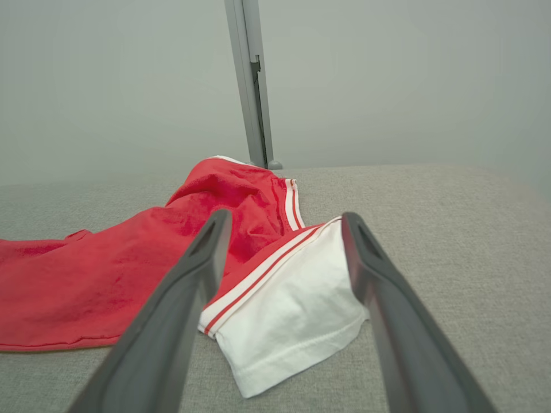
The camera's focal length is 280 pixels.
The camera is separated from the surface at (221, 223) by 9.8 cm.
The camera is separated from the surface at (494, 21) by 51.9 cm.
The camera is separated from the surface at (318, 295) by 19.4 cm.
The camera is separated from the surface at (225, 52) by 62.0 cm.
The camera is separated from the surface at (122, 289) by 24.2 cm.
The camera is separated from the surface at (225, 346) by 19.9 cm.
